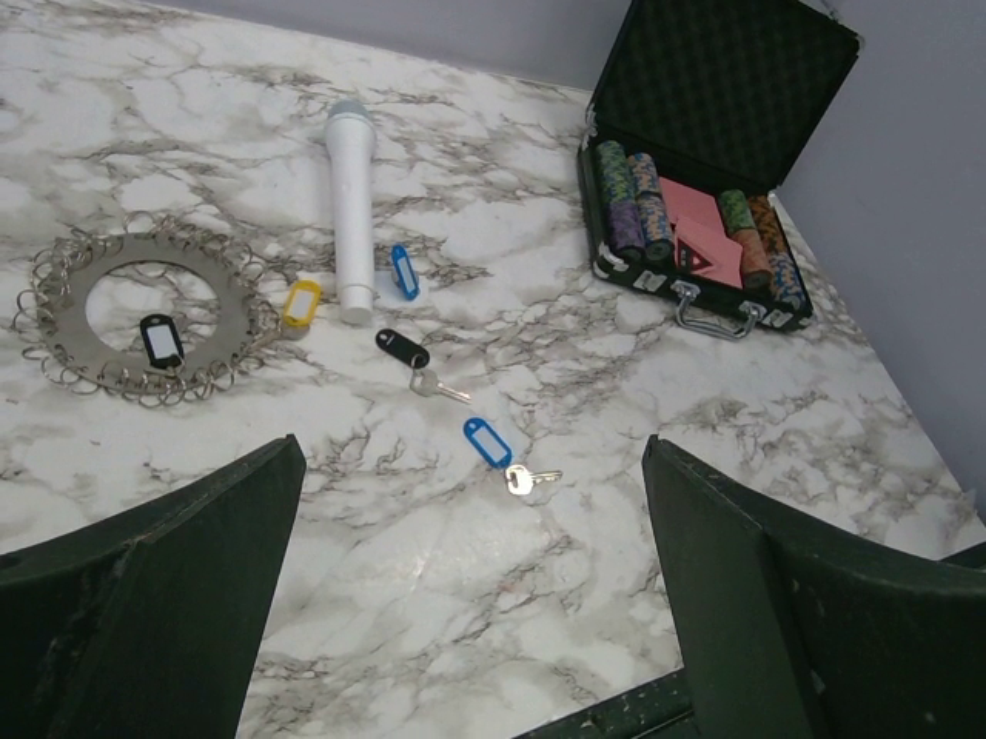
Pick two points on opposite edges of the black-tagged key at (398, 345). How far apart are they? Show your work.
Real span ≈ 4.8 cm
Opposite edges: (377, 333), (427, 363)
Apparent span = sqrt((427 - 377)^2 + (363 - 333)^2) = 58 px
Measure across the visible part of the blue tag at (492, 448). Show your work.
Real span ≈ 4.9 cm
Opposite edges: (468, 419), (507, 465)
Apparent span = sqrt((507 - 468)^2 + (465 - 419)^2) = 60 px
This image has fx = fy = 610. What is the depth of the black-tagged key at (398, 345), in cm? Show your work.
Distance = focal length * real span / apparent span = 610 * 4.8 / 58 = 50.5 cm
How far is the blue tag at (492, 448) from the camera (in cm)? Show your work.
Distance = focal length * real span / apparent span = 610 * 4.9 / 60 = 49.8 cm
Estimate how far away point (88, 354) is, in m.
0.400
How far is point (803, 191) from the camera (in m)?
0.936
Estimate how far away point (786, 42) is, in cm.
71.7
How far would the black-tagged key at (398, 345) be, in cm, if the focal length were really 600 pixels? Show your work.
Distance = focal length * real span / apparent span = 600 * 4.8 / 58 = 49.7 cm
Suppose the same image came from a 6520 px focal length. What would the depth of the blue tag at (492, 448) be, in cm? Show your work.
Distance = focal length * real span / apparent span = 6520 * 4.9 / 60 = 532.5 cm
